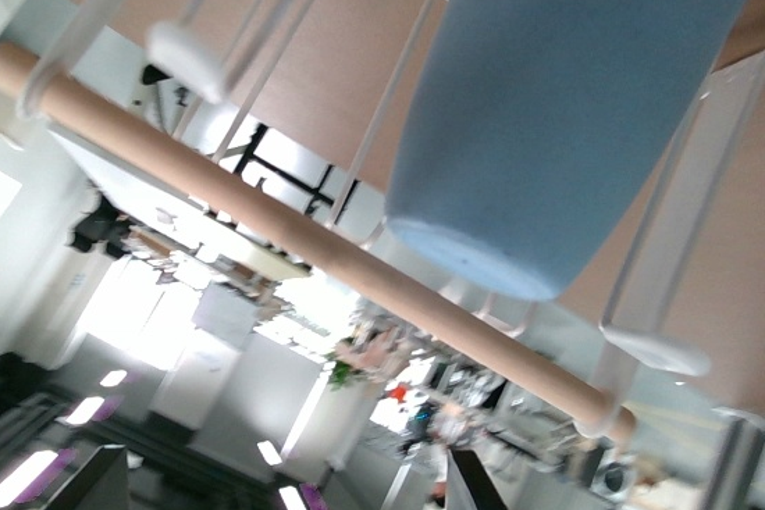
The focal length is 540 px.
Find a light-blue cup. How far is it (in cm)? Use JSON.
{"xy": [570, 110], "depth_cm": 12.6}
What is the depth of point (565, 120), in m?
0.13
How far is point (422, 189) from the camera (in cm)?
13.6
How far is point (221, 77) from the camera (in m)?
0.13
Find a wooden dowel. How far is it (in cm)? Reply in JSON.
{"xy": [294, 228], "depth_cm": 17.4}
